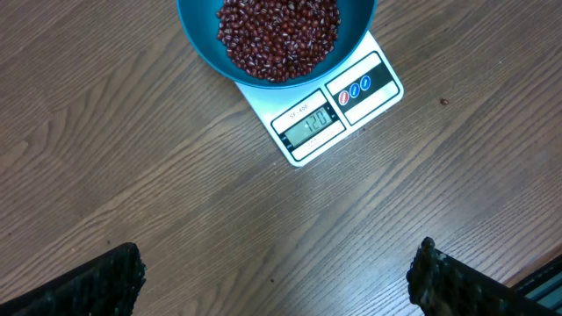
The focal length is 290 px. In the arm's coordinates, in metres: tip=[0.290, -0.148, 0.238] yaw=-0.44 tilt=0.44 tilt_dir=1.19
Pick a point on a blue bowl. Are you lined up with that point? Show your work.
Blue bowl: pixel (360, 12)
Spot straight below the gripper: (287, 184)
Gap right in the image: about 0.067 m
Gap up in the image: about 0.165 m
Image right, in the arm's axes = (cos(yaw), sin(yaw)) = (cos(-0.44), sin(-0.44)) = (0.905, -0.426)
Image up, in the arm's axes = (-sin(yaw), cos(yaw)) = (0.426, 0.905)
Move = gap right * image right + gap up * image up = 0.067 * (0.905, -0.426) + 0.165 * (0.426, 0.905) = (0.131, 0.121) m
Target = tip + move = (0.290, -0.148) + (0.131, 0.121) = (0.421, -0.027) m
Distance to move = sqrt(0.131^2 + 0.121^2) = 0.178 m
Lined up (within 0.02 m)? 0.178 >= 0.02, so no
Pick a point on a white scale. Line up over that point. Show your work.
White scale: pixel (311, 114)
Spot straight below the gripper: (287, 184)
Gap right in the image: about 0.027 m
Gap up in the image: about 0.081 m
Image right, in the arm's axes = (cos(yaw), sin(yaw)) = (cos(-0.44), sin(-0.44)) = (0.905, -0.426)
Image up, in the arm's axes = (-sin(yaw), cos(yaw)) = (0.426, 0.905)
Move = gap right * image right + gap up * image up = 0.027 * (0.905, -0.426) + 0.081 * (0.426, 0.905) = (0.059, 0.062) m
Target = tip + move = (0.290, -0.148) + (0.059, 0.062) = (0.349, -0.086) m
Distance to move = sqrt(0.059^2 + 0.062^2) = 0.086 m
Lined up to begin with (within 0.02 m)? 0.086 >= 0.02, so no
